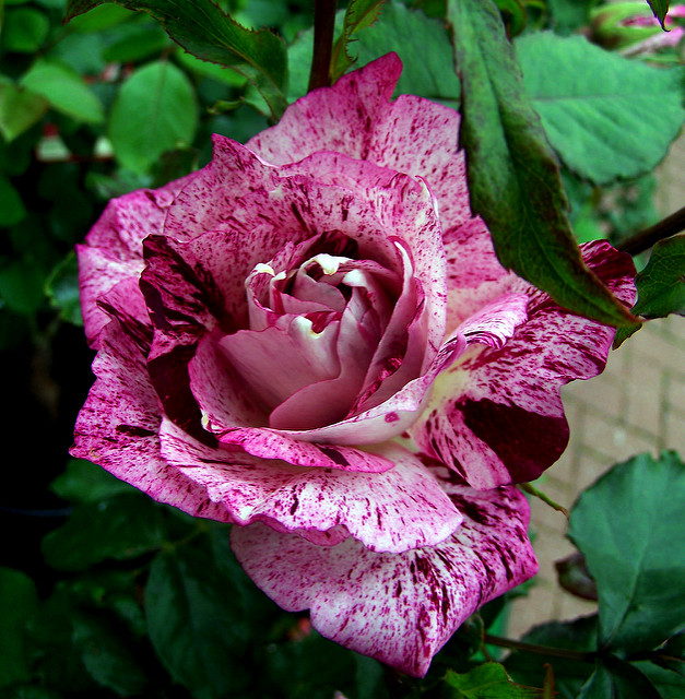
The estimated depth of the pink and white striped rose located at (334, 365) from the camera is 18.1 cm.
Looking through the camera, the outer petal located at (398, 583) is about 17.1 cm away.
The distance of the pink and white striped rose located at (334, 365) from the outer petal located at (398, 583) is about 3.9 cm.
The estimated depth of the spot at pixel (403, 362) from the camera is 17.7 cm.
